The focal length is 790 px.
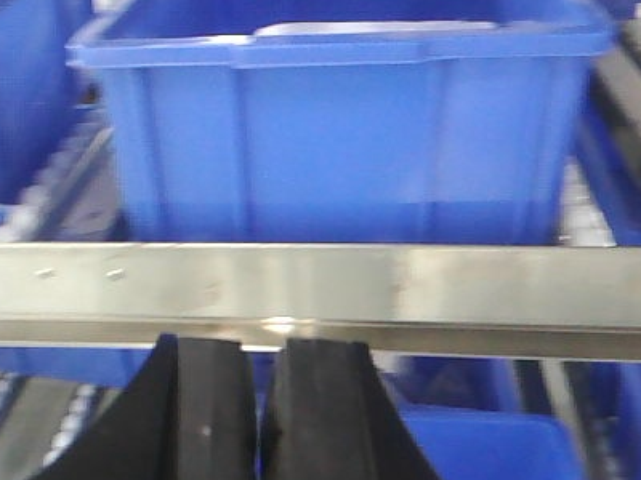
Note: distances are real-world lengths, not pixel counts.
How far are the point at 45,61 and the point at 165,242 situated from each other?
34.0 centimetres

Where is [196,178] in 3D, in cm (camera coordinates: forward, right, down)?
(58.7, -9.3, -4.6)

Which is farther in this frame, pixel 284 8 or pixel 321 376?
pixel 284 8

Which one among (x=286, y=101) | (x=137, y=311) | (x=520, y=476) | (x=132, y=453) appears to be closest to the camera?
(x=132, y=453)

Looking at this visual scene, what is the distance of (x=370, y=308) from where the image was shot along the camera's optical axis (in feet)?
1.981

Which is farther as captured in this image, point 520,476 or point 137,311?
point 520,476

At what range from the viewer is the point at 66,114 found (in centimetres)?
90.2

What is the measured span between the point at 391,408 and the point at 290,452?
0.018m

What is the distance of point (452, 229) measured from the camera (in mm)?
618

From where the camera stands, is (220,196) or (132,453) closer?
(132,453)

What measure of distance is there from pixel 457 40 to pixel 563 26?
0.246ft

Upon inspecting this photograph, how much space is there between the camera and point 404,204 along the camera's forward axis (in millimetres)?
604

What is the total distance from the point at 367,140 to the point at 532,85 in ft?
0.378

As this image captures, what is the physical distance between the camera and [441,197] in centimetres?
60.3

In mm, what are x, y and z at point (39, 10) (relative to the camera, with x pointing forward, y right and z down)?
(798, -293, -241)

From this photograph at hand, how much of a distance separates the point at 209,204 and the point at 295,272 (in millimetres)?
85

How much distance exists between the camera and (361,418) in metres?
0.099

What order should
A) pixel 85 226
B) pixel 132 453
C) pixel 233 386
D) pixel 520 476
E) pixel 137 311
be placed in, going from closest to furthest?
pixel 132 453
pixel 233 386
pixel 137 311
pixel 85 226
pixel 520 476

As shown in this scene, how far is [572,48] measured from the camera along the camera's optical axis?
0.526m

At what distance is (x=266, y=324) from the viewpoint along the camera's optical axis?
0.617 m

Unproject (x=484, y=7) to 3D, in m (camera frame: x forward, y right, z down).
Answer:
(0.963, 0.194, -0.278)

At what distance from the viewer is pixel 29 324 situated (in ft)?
2.046

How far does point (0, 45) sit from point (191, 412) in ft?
2.318
